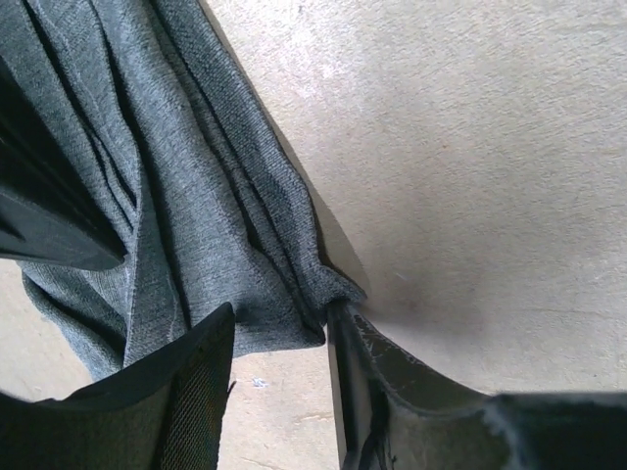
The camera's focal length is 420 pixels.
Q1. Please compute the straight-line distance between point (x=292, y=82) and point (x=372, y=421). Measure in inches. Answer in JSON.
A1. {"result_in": 3.7}

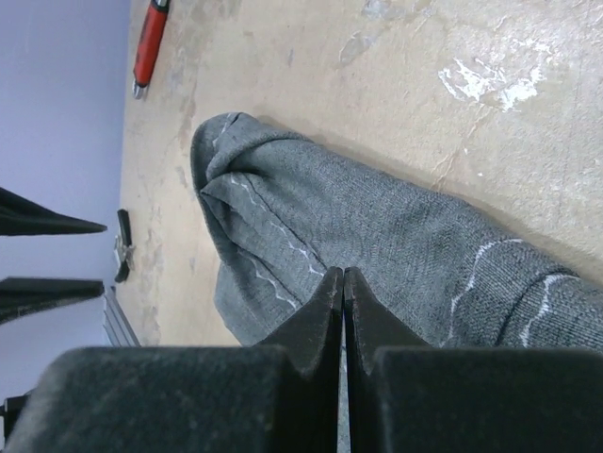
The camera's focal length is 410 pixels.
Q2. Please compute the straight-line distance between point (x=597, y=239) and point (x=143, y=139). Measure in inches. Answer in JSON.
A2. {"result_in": 21.7}

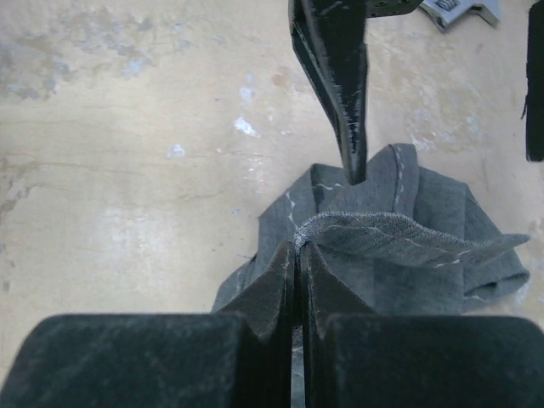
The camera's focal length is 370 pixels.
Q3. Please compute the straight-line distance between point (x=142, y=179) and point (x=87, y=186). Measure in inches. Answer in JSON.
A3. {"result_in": 2.0}

